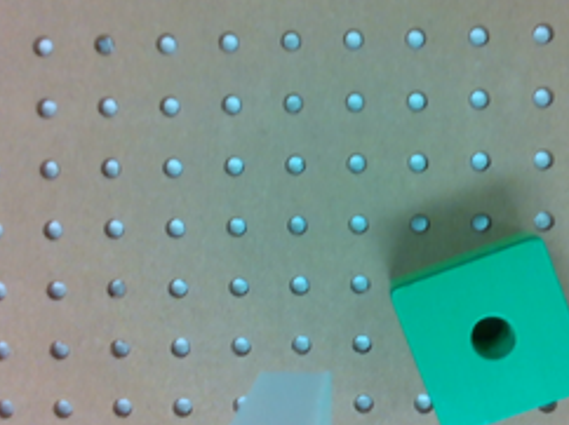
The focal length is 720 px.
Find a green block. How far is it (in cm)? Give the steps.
Pixel: (487, 327)
Endpoints: (417, 361), (567, 306)
Apparent size = √((567 − 417)² + (361 − 306)²) = 160 px
Real size ≈ 5.9 cm
Depth = focal length × real size ÷ apparent size = 720 × 5.9 ÷ 160 = 26.6 cm
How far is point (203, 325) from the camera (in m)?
0.300
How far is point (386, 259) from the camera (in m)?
0.296
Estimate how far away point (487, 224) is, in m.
0.297
